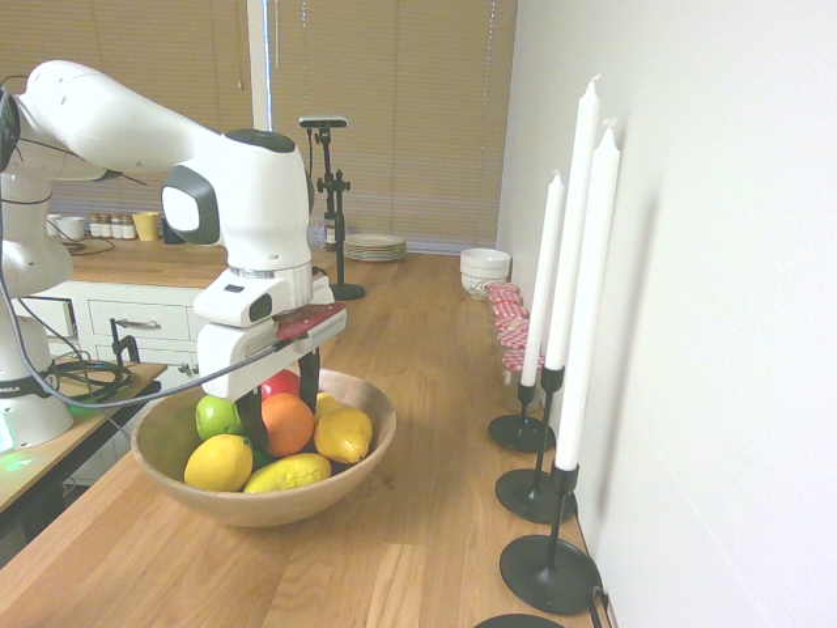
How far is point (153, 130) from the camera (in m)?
0.652
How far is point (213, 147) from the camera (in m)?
0.512
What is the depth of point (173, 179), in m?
0.525
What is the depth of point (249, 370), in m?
0.529
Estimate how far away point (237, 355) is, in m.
0.509
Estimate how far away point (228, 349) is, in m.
0.490
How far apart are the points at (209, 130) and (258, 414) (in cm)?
38.3
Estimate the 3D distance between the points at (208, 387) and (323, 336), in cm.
16.4
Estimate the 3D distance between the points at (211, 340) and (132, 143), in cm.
32.6
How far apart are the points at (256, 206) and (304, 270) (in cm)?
8.2
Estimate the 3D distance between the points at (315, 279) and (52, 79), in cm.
40.8
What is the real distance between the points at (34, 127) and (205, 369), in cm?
46.6
